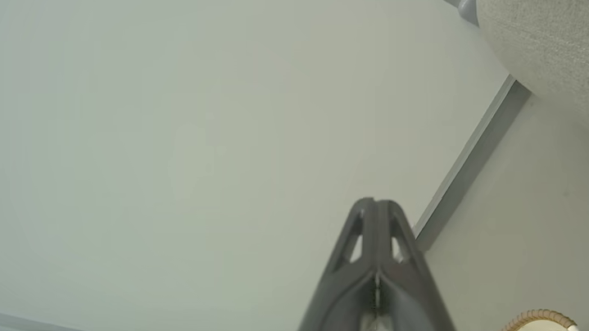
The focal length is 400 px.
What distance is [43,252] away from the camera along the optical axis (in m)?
0.874

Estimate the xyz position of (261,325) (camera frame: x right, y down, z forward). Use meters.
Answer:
(-0.076, 0.386, 0.978)

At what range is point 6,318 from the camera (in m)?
0.938

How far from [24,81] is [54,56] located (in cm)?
7.0

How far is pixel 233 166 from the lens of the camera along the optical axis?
79.4cm

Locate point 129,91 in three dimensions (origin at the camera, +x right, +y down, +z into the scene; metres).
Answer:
(-0.273, -0.124, 0.732)

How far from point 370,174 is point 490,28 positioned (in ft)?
1.476

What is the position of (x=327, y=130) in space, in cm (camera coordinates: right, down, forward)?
(6.4, -6.5, 76.2)

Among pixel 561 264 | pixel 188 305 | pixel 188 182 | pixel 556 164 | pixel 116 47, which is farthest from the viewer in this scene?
pixel 188 305

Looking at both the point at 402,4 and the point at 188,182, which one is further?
the point at 188,182

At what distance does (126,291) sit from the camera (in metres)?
0.920

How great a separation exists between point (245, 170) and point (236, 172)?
0.017 m

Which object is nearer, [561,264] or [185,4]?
[561,264]

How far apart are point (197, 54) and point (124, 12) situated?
12.0 cm

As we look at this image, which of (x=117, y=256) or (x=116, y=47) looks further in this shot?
(x=117, y=256)

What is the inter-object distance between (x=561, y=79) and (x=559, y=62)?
1.4 centimetres

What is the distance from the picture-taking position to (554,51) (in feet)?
0.897

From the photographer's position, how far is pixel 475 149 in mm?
810

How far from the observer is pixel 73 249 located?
871 millimetres

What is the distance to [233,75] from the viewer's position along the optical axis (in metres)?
0.720

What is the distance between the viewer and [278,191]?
0.818 meters

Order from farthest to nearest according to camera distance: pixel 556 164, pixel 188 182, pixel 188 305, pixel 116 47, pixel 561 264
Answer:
1. pixel 188 305
2. pixel 188 182
3. pixel 116 47
4. pixel 556 164
5. pixel 561 264

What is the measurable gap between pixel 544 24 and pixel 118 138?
2.295ft
